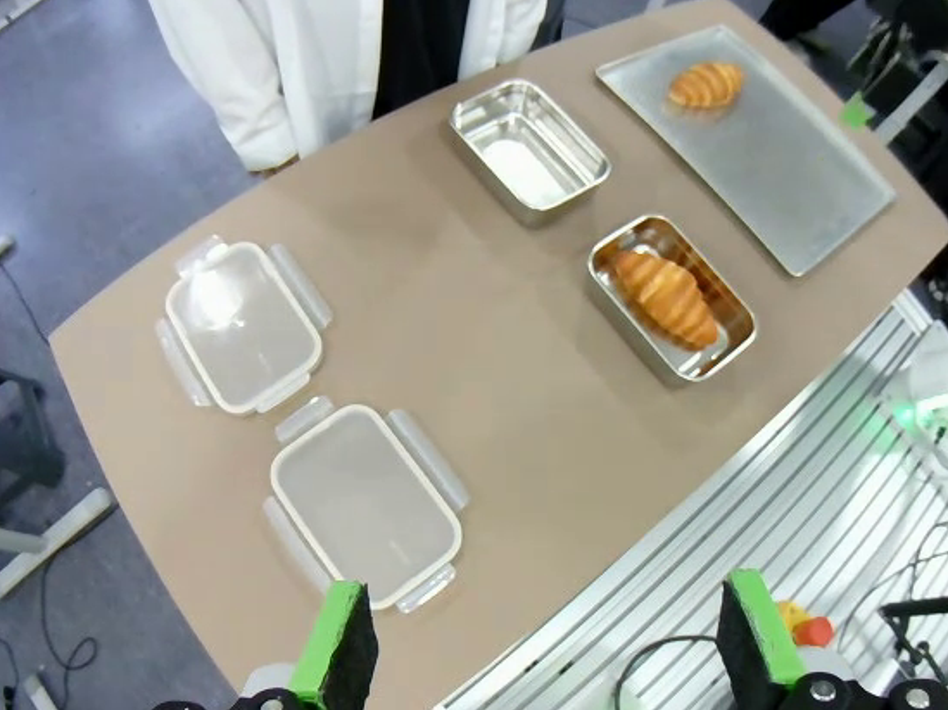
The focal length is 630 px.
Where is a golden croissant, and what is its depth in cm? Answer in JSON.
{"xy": [657, 284], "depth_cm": 67.5}
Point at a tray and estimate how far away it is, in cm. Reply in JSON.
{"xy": [772, 154], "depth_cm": 82.4}
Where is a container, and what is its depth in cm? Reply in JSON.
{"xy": [648, 235], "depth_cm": 70.7}
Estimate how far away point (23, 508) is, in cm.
127.4
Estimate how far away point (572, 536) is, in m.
0.625
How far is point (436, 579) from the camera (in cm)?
59.0
